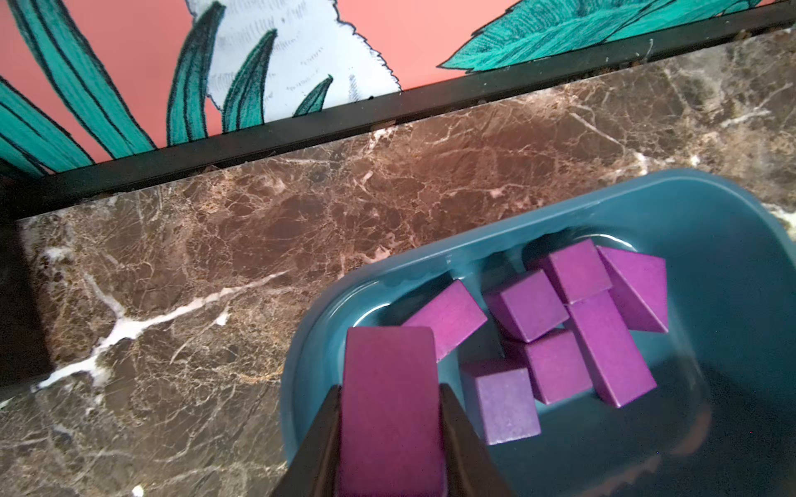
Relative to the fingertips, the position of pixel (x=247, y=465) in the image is lower.
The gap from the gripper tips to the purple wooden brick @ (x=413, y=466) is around 24 mm.
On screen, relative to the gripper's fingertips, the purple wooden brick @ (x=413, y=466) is lower.
